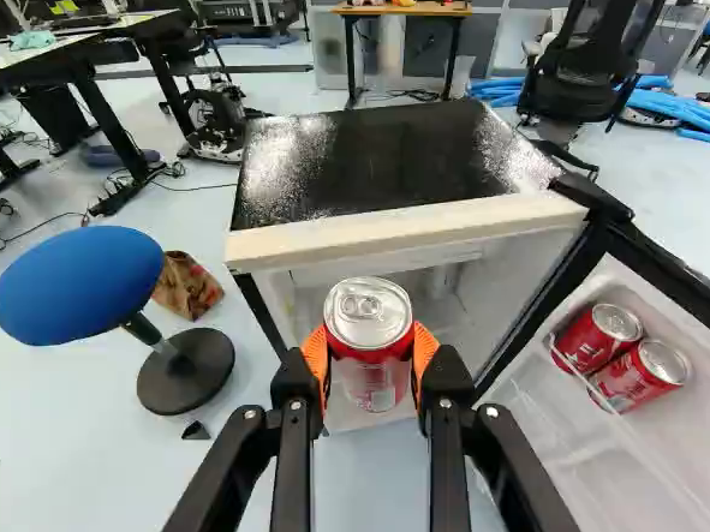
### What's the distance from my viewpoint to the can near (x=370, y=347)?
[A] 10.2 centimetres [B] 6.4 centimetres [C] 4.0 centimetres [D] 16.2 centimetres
D

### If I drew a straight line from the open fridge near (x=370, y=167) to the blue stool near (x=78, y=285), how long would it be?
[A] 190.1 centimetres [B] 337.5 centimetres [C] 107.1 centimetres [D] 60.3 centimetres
D

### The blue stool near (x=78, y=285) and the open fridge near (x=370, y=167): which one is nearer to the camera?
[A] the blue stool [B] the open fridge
B

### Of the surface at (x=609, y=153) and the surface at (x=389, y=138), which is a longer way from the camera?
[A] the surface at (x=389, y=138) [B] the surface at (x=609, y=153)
B

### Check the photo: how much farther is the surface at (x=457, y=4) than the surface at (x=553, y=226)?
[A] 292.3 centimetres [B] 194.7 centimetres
B

